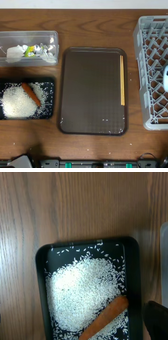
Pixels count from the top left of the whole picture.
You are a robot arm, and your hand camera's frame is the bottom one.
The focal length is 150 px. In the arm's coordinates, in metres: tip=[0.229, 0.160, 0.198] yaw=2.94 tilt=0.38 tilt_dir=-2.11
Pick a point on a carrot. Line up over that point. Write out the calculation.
Carrot: pixel (106, 316)
Going straight down, the gripper lands at: (56, 262)
Gap right in the image ≈ 0.100 m
Gap up in the image ≈ -0.105 m
Image right, in the arm's axes = (cos(yaw), sin(yaw)) = (cos(2.94), sin(2.94)) = (-0.980, 0.200)
Image up, in the arm's axes = (-sin(yaw), cos(yaw)) = (-0.200, -0.980)
Move = gap right × image right + gap up × image up = 0.100 × (-0.980, 0.200) + (-0.105) × (-0.200, -0.980) = (-0.077, 0.123) m
Goal = tip + move = (0.229, 0.160) + (-0.077, 0.123) = (0.152, 0.283) m
Length of the move = √((-0.077)² + 0.123²) = 0.145 m
Lined up before moving (within 0.02 m)? 0.145 ≥ 0.02, so no
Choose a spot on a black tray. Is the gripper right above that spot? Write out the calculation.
Black tray: pixel (40, 288)
Going straight down, the gripper lands at: (56, 262)
Gap right in the image ≈ -0.030 m
Gap up in the image ≈ -0.051 m
Image right, in the arm's axes = (cos(yaw), sin(yaw)) = (cos(2.94), sin(2.94)) = (-0.980, 0.200)
Image up, in the arm's axes = (-sin(yaw), cos(yaw)) = (-0.200, -0.980)
Move = gap right × image right + gap up × image up = -0.030 × (-0.980, 0.200) + (-0.051) × (-0.200, -0.980) = (0.040, 0.044) m
Goal = tip + move = (0.229, 0.160) + (0.040, 0.044) = (0.269, 0.204) m
Length of the move = √(0.040² + 0.044²) = 0.059 m
Lined up (within 0.02 m)? 0.059 ≥ 0.02, so no
